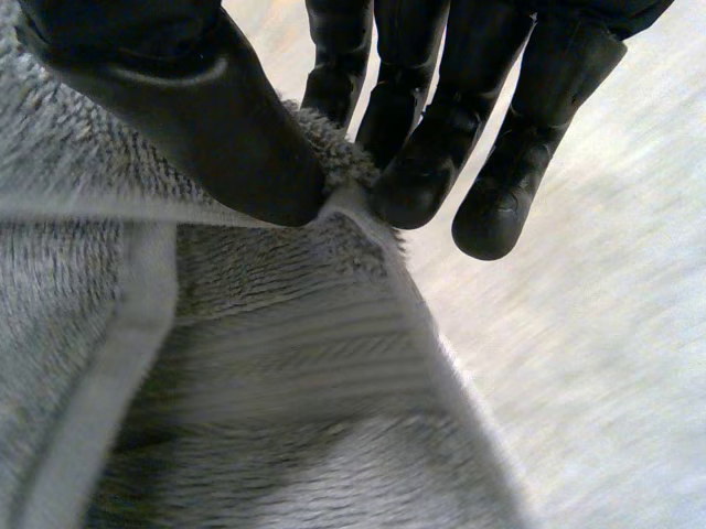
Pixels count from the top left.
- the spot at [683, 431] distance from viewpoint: 55 cm
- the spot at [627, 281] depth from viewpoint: 58 cm
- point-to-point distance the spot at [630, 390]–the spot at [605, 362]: 5 cm
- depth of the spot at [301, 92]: 75 cm
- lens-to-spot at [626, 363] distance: 58 cm
